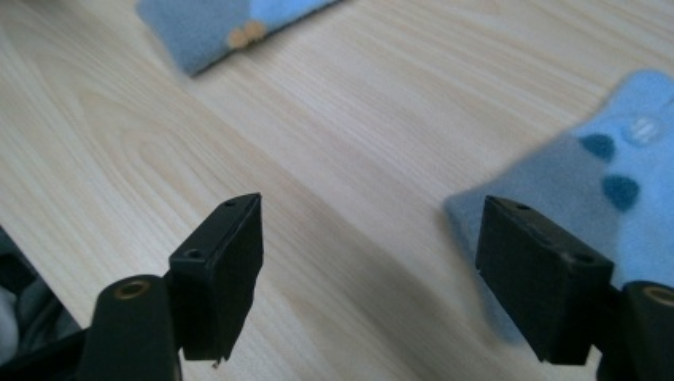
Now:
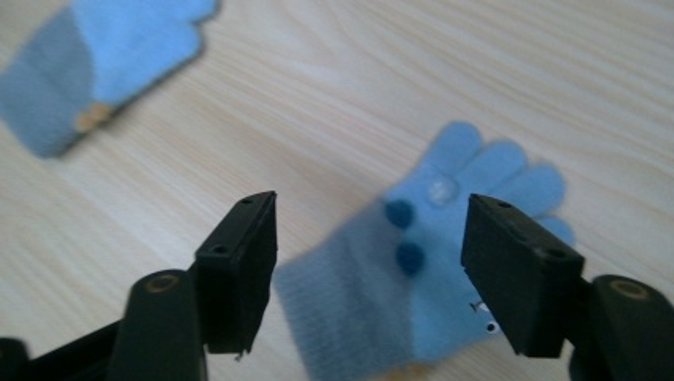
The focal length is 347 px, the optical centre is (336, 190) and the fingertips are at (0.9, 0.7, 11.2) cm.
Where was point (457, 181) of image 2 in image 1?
[661, 120]
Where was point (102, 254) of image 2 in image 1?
[233, 176]
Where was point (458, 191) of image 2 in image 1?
[662, 129]
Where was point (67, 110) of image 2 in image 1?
[219, 25]
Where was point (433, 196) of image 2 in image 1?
[635, 132]
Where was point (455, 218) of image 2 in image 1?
[662, 157]
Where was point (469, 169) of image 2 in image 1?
[670, 110]
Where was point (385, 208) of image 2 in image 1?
[579, 142]
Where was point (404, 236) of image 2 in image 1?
[608, 169]
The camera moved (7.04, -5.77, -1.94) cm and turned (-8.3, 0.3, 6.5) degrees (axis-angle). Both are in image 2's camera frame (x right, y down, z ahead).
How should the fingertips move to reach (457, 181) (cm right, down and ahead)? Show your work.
In image 1: (661, 120)
Lens distortion: small
With the camera's turn undone = (661, 120) rotated by (8.3, -0.3, -6.5) degrees = (660, 28)
Parallax in x = 660 - 457 = 203 px
Pixels from centre = 660 - 336 = 324 px
Depth = (focal length × move right - pixels from centre × move ahead) / parallax = (347 × 7.04 - 324 × (-1.94)) / 203 = (2442.88 - (-628.56)) / 203 = 3071.44 / 203 = 15.1 cm
Right of the camera = (x - centre x) × depth / focal length = (457 - 336) × 15.1 / 347 = 5.3 cm
Down from the camera = (y - centre y) × depth / focal length = (181 - 190) × 15.1 / 347 = -0.4 cm
Offset = (right, down, depth) - fingertips = (5.3, -0.4, 15.1) - (0.9, 0.7, 11.2) = (4.4, -1.1, 3.9) cm
If I closed now, would that point be between the fingertips? no
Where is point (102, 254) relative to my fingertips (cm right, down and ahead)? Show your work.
In image 1: (233, 176)
Lens distortion: small
With the camera's turn undone = (233, 176) rotated by (8.3, -0.3, -6.5) degrees = (226, 137)
Parallax in x = 226 - 102 = 124 px
Pixels from centre = 226 - 336 = -110 px
Depth = (focal length × move right - pixels from centre × move ahead) / parallax = (347 × 7.04 - (-110) × (-1.94)) / 124 = (2442.88 - 213.4) / 124 = 2229.48 / 124 = 18.0 cm
Right of the camera ≈ -12.3 cm
Down from the camera ≈ 3.4 cm
Offset = (right, down, depth) - fingertips = (-12.3, 3.4, 18.0) - (0.9, 0.7, 11.2) = (-13.2, 2.7, 6.8) cm
If I closed now, would that point be between the fingertips? no
